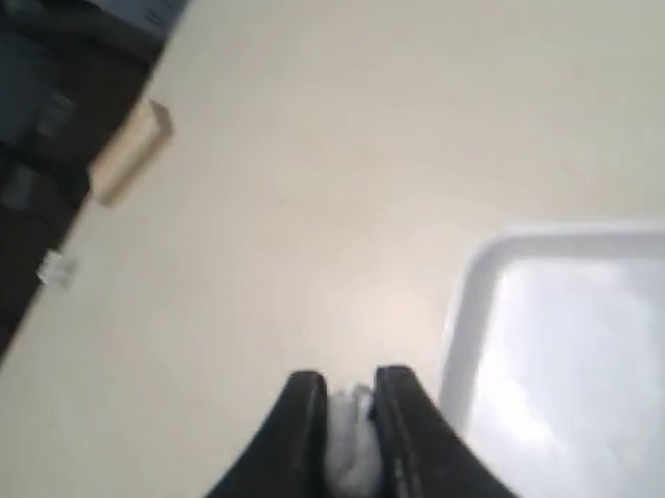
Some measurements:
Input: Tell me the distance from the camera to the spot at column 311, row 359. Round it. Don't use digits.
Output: Forty-three centimetres
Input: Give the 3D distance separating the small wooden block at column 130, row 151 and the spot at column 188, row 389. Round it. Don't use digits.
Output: Twenty-nine centimetres
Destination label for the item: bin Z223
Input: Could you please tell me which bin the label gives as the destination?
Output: Bin Z223
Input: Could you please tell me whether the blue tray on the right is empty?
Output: The tray is white or pale grey, not blue.
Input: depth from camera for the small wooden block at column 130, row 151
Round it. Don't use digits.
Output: Sixty-nine centimetres
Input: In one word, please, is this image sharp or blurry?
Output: Blurry
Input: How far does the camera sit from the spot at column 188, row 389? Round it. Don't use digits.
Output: Fifty-one centimetres
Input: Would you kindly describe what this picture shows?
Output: A blurry view from above shows dark gripper fingers over a pale tabletop, with part of a shallow light-coloured tray on the right and a small tan block near the table's edge at the upper left.
